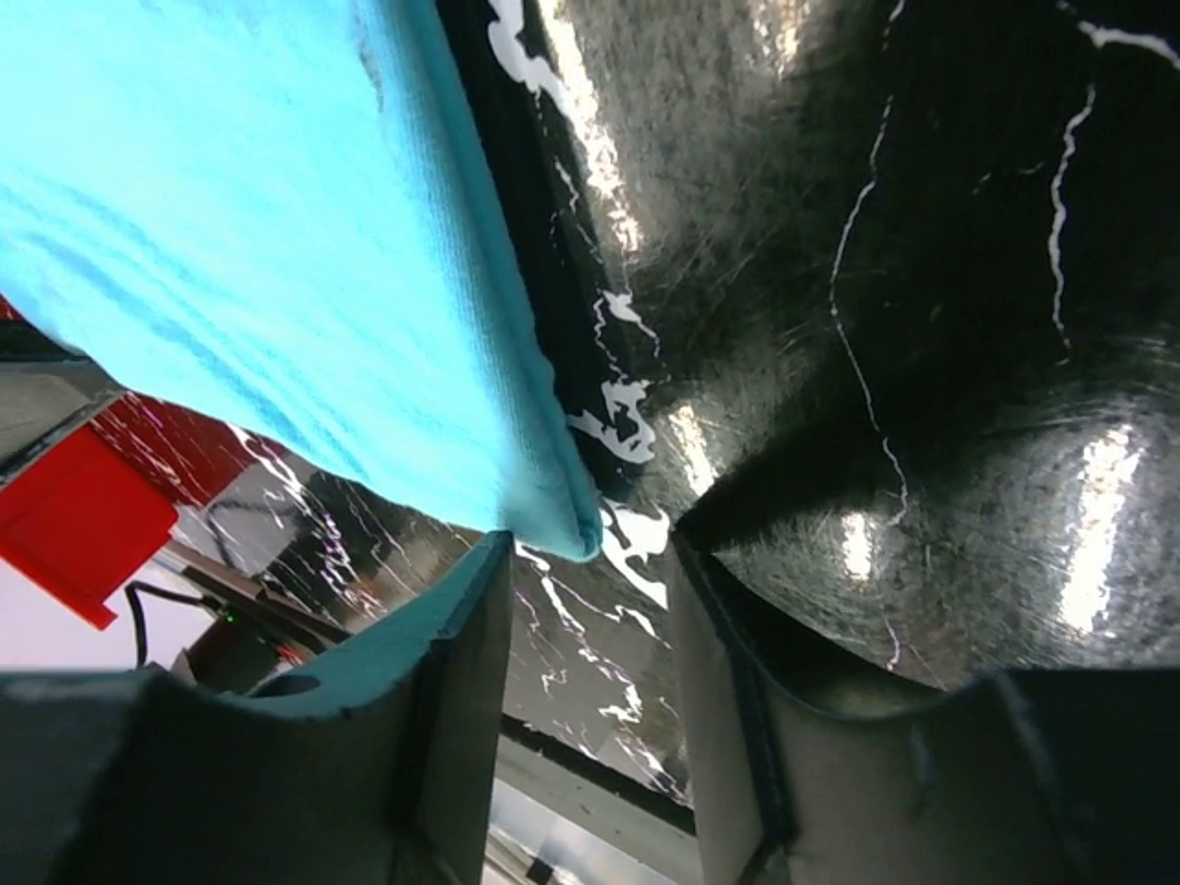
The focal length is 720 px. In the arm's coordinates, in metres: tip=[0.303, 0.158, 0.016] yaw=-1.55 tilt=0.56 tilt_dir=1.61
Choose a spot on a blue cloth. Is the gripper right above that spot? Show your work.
Blue cloth: at (251, 216)
Where the gripper would land: (588, 544)
Gap right in the image ≈ -0.060 m
Gap up in the image ≈ 0.061 m
Image right, in the arm's axes = (cos(yaw), sin(yaw)) = (cos(-1.55), sin(-1.55)) = (0.021, -1.000)
Image up, in the arm's axes = (-sin(yaw), cos(yaw)) = (1.000, 0.021)
Move = gap right × image right + gap up × image up = -0.060 × (0.021, -1.000) + 0.061 × (1.000, 0.021) = (0.060, 0.061) m
Goal = tip + move = (0.303, 0.158) + (0.060, 0.061) = (0.363, 0.219) m
Distance to move = √(0.060² + 0.061²) = 0.086 m
Lined up (within 0.02 m)? 0.086 ≥ 0.02, so no
